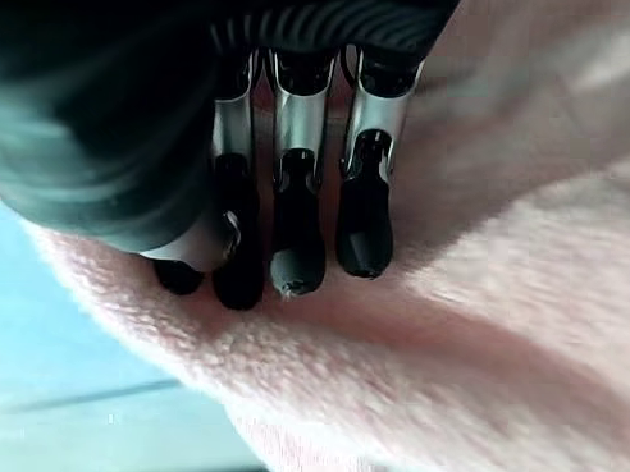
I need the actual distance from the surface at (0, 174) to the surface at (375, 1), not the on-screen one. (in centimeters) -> 7.8 cm
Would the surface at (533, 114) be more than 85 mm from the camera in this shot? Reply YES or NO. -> YES
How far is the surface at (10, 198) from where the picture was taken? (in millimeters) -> 68 mm
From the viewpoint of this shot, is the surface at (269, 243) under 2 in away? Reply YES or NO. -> NO
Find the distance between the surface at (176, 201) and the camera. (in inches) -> 2.7 in
